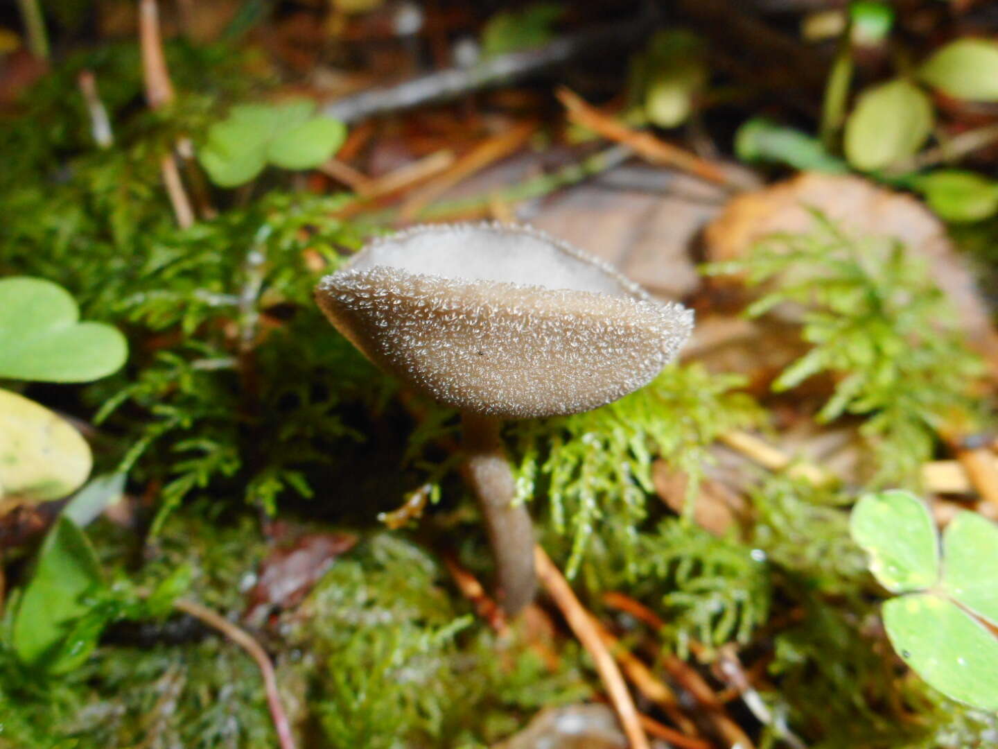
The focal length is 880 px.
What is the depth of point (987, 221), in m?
0.102
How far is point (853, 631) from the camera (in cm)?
7.3
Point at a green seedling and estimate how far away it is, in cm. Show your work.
Location: (269, 141)
Edge pixels: (197, 156), (344, 125)
Apparent span = sqrt((344 - 197)^2 + (156 - 125)^2) = 150 px
True span: about 1.4 cm
Distance from the camera = focal length * true span / apparent span = 880 * 1.4 / 150 = 8.2 cm
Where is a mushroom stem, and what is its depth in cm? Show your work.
Location: (501, 510)
Edge pixels: (475, 415), (523, 606)
Apparent span = sqrt((523 - 475)^2 + (606 - 415)^2) = 197 px
True span: about 1.5 cm
Distance from the camera = focal length * true span / apparent span = 880 * 1.5 / 197 = 6.7 cm
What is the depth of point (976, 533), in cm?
6.8
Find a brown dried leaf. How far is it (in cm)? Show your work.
Location: (294, 570)
Edge pixels: (245, 614), (349, 533)
Apparent span = sqrt((349 - 245)^2 + (614 - 533)^2) = 132 px
True span: about 1.1 cm
Distance from the camera = focal length * true span / apparent span = 880 * 1.1 / 132 = 7.3 cm
